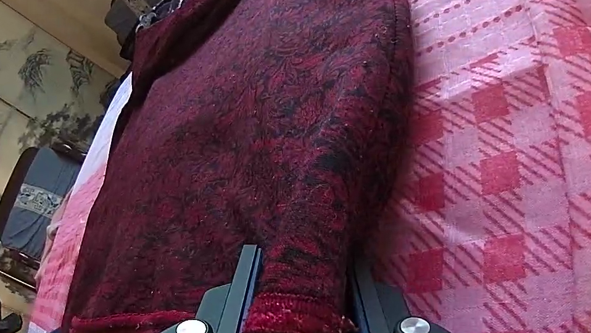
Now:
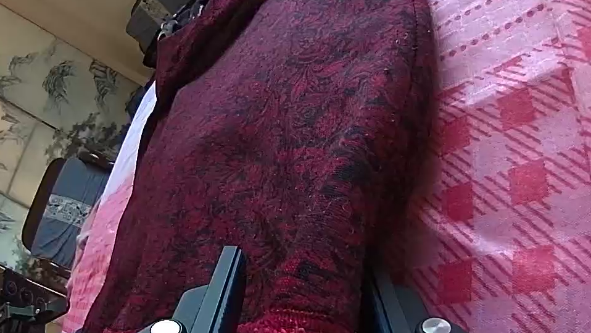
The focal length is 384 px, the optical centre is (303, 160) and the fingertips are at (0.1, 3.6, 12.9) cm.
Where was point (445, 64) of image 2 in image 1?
[421, 60]
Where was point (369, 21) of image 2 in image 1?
[349, 17]
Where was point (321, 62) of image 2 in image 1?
[301, 56]
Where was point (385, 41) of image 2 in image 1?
[364, 35]
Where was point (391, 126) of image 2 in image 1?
[370, 117]
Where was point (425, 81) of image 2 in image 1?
[404, 74]
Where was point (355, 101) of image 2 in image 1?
[334, 93]
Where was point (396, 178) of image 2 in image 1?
[377, 168]
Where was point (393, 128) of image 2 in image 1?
[372, 119]
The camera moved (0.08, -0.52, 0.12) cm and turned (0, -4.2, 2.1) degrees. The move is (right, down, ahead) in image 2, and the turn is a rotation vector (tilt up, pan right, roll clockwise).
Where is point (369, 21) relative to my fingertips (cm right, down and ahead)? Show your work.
Same point in image 1: (349, 17)
Lens distortion: small
With the camera's turn undone = (349, 17) rotated by (0, 4.2, -2.1) degrees = (372, 13)
Disparity in y = 13 − 21 = -8 px, too small to triangulate
Estimated depth ≈ 17.6 cm
Right of the camera ≈ 3.2 cm
Down from the camera ≈ -6.7 cm
From the fingertips = (right, down, depth) − fingertips = (3.2, -6.7, 17.6) − (0.1, 3.6, 12.9) = (3.1, -10.3, 4.7) cm
Between the fingers? no
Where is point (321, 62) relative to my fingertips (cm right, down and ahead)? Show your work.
Same point in image 1: (301, 56)
Lens distortion: small
With the camera's turn undone = (301, 56) rotated by (0, 4.2, -2.1) degrees = (325, 55)
Disparity in y = 55 − 62 = -7 px, too small to triangulate
Estimated depth ≈ 18.9 cm
Right of the camera = (x − centre x) × depth ÷ focal length = (321 − 303) × 18.9 ÷ 384 = 0.9 cm
Down from the camera = (y − centre y) × depth ÷ focal length = (62 − 160) × 18.9 ÷ 384 = -4.8 cm
From the fingertips = (right, down, depth) − fingertips = (0.9, -4.8, 18.9) − (0.1, 3.6, 12.9) = (0.8, -8.4, 6.0) cm
Between the fingers? no
